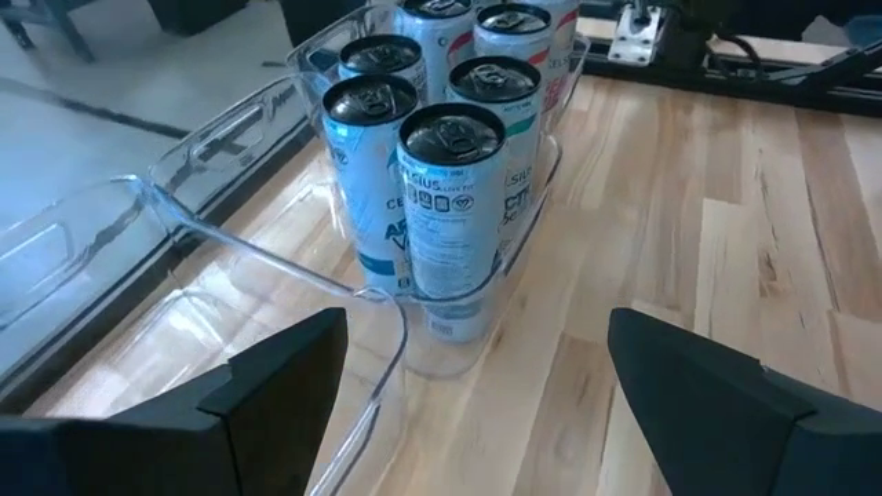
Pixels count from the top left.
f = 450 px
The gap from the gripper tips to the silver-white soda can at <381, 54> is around 8.7in.
